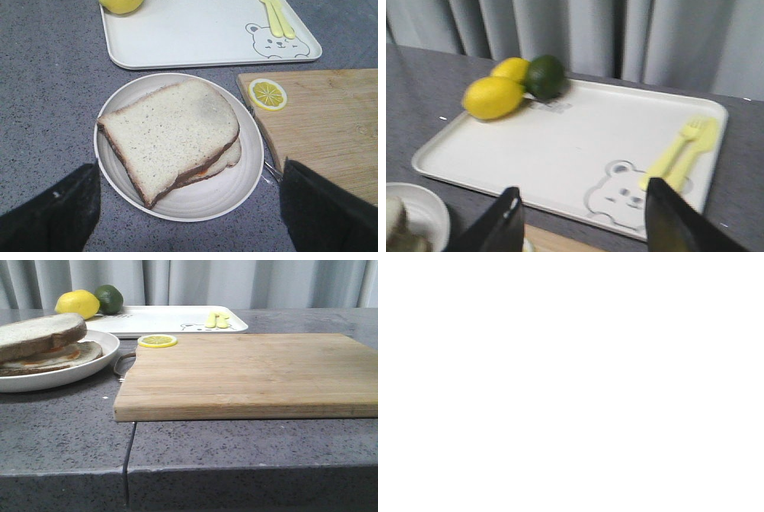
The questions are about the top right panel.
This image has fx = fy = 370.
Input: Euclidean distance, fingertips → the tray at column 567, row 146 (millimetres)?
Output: 400 mm
